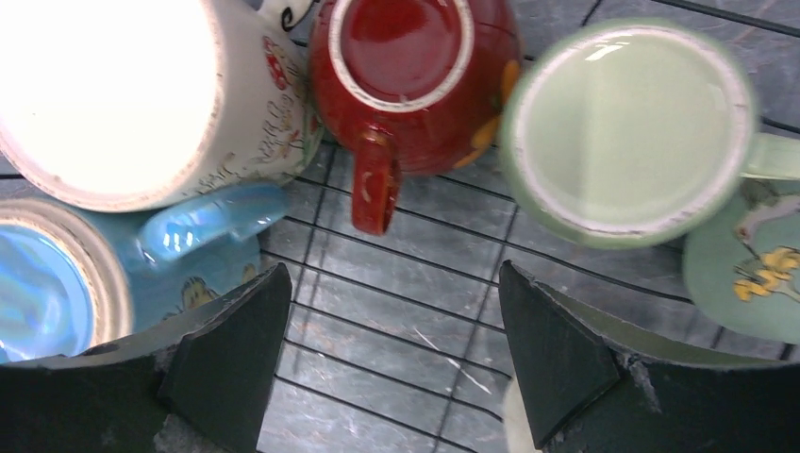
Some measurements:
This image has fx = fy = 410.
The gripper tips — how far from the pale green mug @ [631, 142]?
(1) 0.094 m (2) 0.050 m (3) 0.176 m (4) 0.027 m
(1) 0.094 m
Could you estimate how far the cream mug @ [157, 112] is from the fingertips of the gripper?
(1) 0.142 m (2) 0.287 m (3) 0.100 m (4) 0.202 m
(3) 0.100 m
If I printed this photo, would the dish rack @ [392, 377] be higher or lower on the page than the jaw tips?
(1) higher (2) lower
(2) lower
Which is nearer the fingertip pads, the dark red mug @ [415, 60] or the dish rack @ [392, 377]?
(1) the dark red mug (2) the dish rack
(1) the dark red mug
